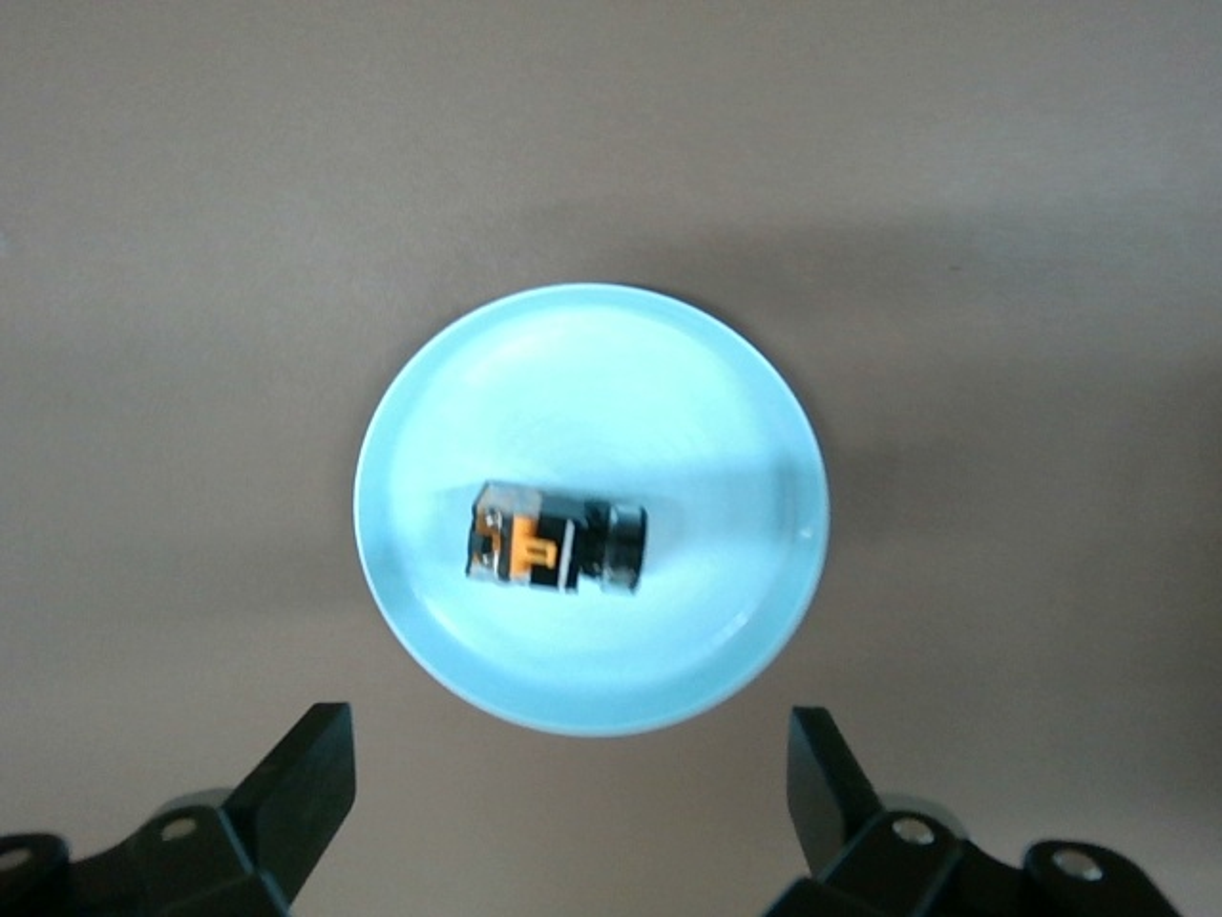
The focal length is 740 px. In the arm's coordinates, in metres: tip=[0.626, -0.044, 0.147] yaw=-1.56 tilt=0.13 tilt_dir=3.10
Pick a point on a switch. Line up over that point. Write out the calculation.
Switch: at (558, 543)
Spot straight below the gripper: (591, 561)
Error right in the image ≈ -0.012 m
Error up in the image ≈ 0.009 m
Image right, in the arm's axes = (cos(yaw), sin(yaw)) = (cos(-1.56), sin(-1.56)) = (0.011, -1.000)
Image up, in the arm's axes = (-sin(yaw), cos(yaw)) = (1.000, 0.011)
Move = error right · image right + error up · image up = -0.012 · (0.011, -1.000) + 0.009 · (1.000, 0.011) = (0.009, 0.012) m
New position = tip + move = (0.626, -0.044) + (0.009, 0.012) = (0.635, -0.032) m
Length of the move = √(0.009² + 0.012²) = 0.015 m
Lined up before the move (within 0.02 m)? 0.015 < 0.02, so yes
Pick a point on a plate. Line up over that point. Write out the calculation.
Plate: at (747, 438)
Spot straight below the gripper: (591, 561)
Error right in the image ≈ 0.061 m
Error up in the image ≈ 0.042 m
Image right, in the arm's axes = (cos(yaw), sin(yaw)) = (cos(-1.56), sin(-1.56)) = (0.011, -1.000)
Image up, in the arm's axes = (-sin(yaw), cos(yaw)) = (1.000, 0.011)
Move = error right · image right + error up · image up = 0.061 · (0.011, -1.000) + 0.042 · (1.000, 0.011) = (0.043, -0.061) m
New position = tip + move = (0.626, -0.044) + (0.043, -0.061) = (0.669, -0.105) m
Length of the move = √(0.043² + (-0.061)²) = 0.075 m
Lined up before the move (within 0.02 m)? 0.075 ≥ 0.02, so no
